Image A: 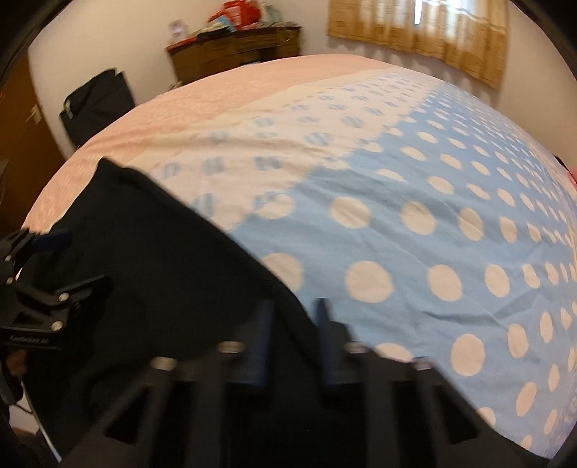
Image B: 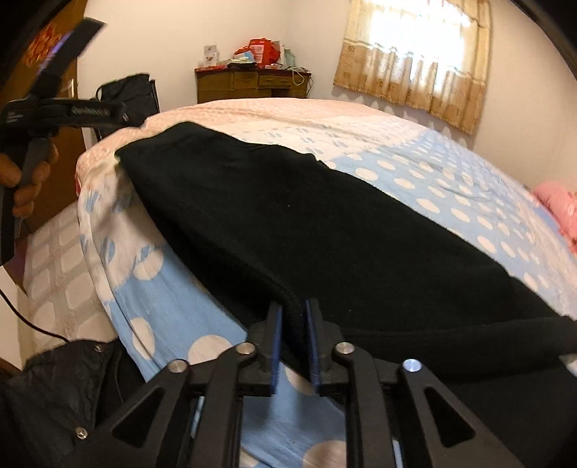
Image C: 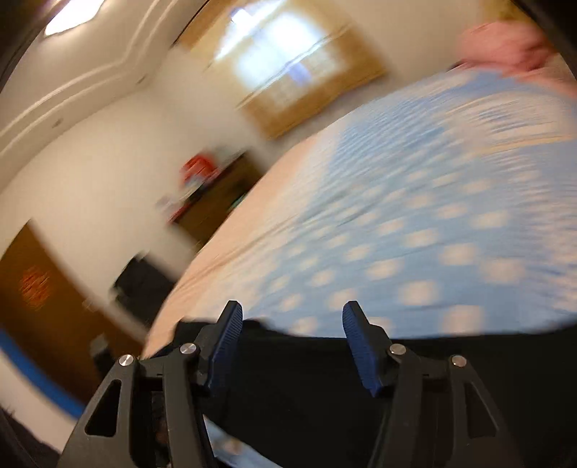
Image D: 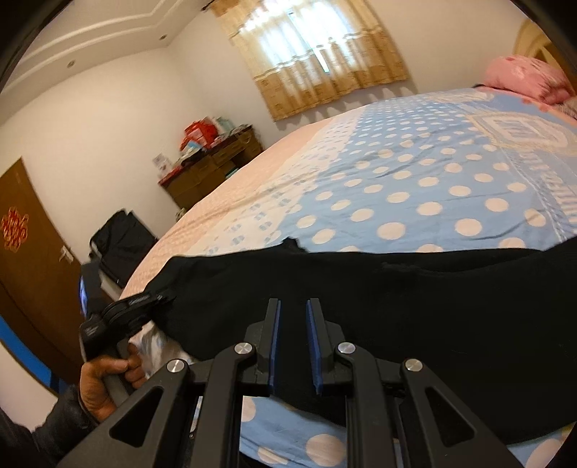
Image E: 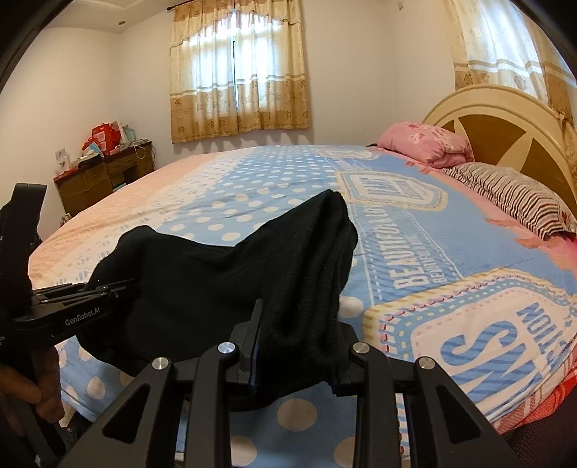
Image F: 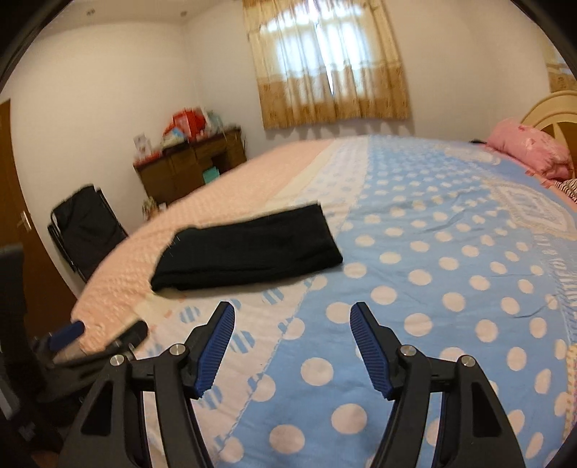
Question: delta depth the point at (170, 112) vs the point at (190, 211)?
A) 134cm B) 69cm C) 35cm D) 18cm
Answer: A

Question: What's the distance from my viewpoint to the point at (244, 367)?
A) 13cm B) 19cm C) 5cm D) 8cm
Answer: B

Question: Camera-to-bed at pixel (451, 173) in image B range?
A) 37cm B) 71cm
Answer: A

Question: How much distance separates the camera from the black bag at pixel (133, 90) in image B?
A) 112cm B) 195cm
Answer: A

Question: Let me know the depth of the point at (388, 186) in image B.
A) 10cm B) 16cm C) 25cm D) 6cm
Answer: C

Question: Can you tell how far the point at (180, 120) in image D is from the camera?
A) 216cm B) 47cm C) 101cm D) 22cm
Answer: A

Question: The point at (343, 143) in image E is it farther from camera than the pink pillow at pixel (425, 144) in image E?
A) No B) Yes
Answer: B

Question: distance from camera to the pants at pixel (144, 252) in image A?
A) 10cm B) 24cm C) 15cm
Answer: C

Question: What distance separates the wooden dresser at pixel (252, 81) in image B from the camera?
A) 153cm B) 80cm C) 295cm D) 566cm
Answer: A

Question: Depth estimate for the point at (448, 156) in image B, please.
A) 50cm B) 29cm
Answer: A

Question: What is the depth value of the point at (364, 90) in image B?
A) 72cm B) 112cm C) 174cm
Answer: C

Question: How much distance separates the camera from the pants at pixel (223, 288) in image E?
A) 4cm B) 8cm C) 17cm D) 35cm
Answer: C

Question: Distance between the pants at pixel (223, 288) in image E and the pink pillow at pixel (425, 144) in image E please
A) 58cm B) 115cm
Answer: B

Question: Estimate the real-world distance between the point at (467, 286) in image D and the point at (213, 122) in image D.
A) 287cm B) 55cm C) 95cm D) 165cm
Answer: A

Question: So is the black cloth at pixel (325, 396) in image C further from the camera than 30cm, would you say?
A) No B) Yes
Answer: A

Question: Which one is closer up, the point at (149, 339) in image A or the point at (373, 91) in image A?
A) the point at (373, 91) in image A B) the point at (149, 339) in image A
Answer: B

